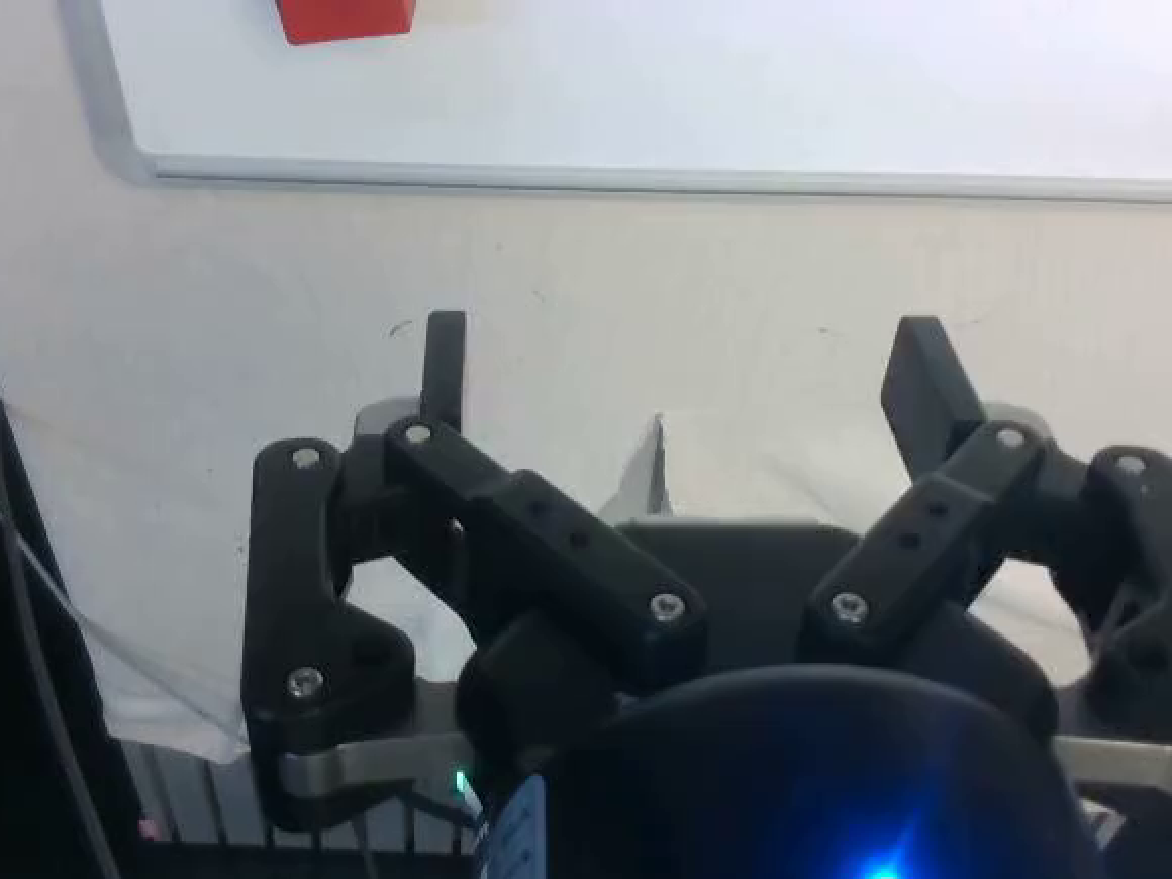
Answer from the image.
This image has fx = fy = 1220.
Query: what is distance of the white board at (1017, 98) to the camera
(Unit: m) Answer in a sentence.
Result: It's 0.550 m away.
